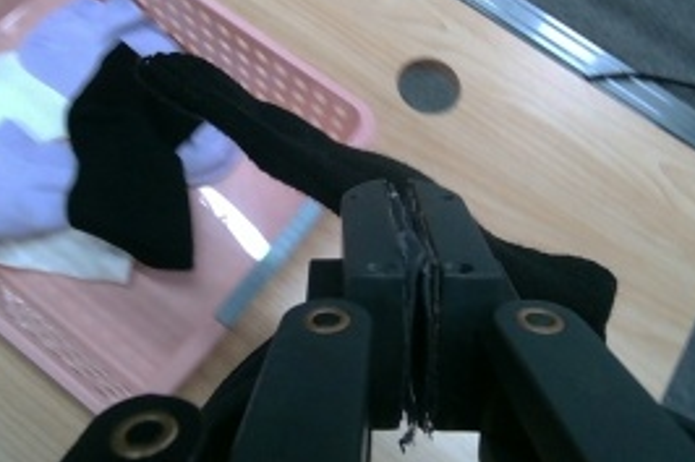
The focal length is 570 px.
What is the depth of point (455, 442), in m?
0.351
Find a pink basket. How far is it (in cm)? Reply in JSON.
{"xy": [116, 338], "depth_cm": 34.9}
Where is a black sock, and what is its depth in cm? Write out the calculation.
Location: (129, 194)
Opposite edges: (78, 154), (179, 158)
Span in the image = √((179 − 78)² + (158 − 154)²) = 101 px
Physical span ≈ 6.6 cm
Distance = focal length × physical span ÷ span in the image = 570 × 6.6 ÷ 101 = 37.2 cm
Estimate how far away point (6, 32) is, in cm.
40.9
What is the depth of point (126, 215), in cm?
33.7
